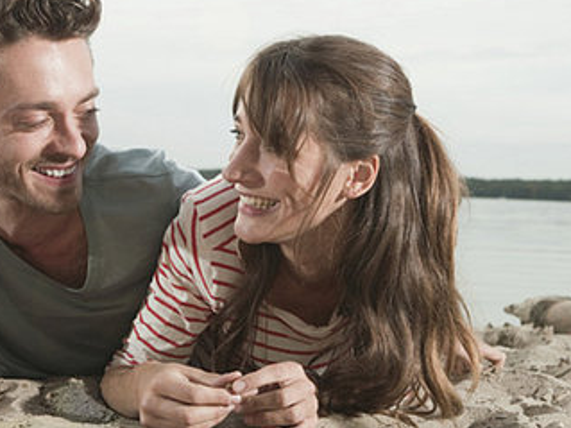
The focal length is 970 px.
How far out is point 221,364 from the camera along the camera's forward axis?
2.76 metres

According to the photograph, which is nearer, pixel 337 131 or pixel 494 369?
pixel 337 131

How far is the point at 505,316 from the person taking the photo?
5.21 m

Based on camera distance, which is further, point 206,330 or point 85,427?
point 206,330

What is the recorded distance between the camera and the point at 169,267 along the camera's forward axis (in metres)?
2.67

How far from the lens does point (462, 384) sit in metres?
3.02

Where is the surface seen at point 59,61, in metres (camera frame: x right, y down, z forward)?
(-0.63, -0.42, 2.73)

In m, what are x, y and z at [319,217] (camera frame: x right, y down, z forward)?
(0.09, 0.01, 2.49)

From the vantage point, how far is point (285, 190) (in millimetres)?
2385

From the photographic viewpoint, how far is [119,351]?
9.49 feet

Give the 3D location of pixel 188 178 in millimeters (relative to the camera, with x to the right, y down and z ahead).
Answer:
(-299, -111, 3025)

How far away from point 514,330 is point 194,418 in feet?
7.53

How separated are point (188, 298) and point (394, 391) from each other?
23.9 inches

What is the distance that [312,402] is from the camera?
7.78 ft

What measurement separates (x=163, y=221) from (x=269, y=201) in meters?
0.58

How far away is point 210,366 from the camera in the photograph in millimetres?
2813

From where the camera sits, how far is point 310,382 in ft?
7.84

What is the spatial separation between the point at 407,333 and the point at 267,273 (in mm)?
412

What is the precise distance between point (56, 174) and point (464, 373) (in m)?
1.38

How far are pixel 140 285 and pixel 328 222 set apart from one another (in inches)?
26.4
